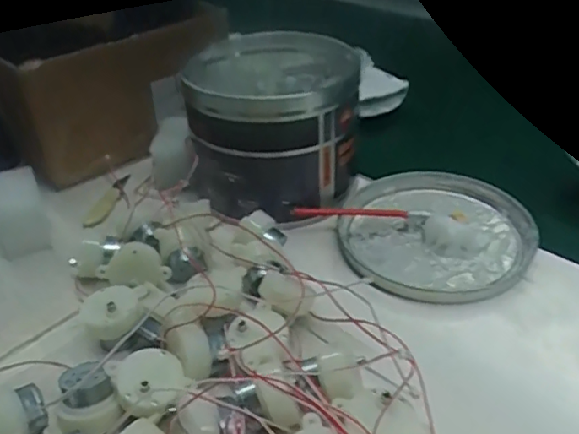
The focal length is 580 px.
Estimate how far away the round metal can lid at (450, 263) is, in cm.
40.7
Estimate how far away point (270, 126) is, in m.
0.392
